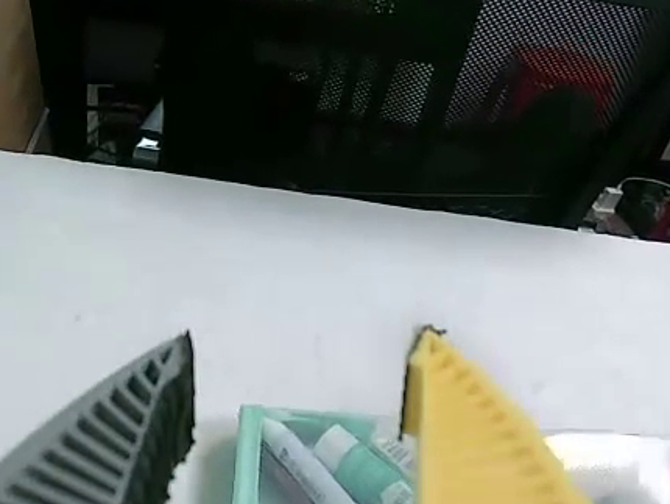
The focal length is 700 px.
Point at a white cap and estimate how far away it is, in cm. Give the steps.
Position in the image: (335, 442)
Edge pixels: (321, 462), (346, 431)
Span in the image = √((346 − 321)² + (462 − 431)²) = 40 px
True span ≈ 1.7 cm
Depth = focal length × true span / span in the image = 700 × 1.7 / 40 = 29.8 cm
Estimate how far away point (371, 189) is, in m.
0.69
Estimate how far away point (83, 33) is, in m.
1.65
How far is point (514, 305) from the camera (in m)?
0.44
